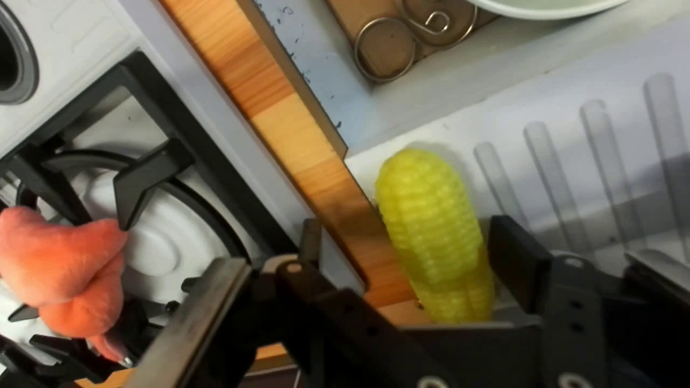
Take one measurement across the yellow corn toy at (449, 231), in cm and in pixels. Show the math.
Actual size: about 3.4 cm
Opposite edges: (397, 254), (478, 220)
Size in pixels = sqrt((478 - 397)^2 + (254 - 220)^2) = 88 px
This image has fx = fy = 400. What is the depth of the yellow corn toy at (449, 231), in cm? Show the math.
Depth = focal length * actual size / size in pixels = 400 * 3.4 / 88 = 15.5 cm
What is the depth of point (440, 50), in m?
0.219
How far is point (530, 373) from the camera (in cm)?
7.9
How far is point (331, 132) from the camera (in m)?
0.165
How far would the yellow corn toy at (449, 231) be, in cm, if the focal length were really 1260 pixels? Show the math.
Depth = focal length * actual size / size in pixels = 1260 * 3.4 / 88 = 48.7 cm
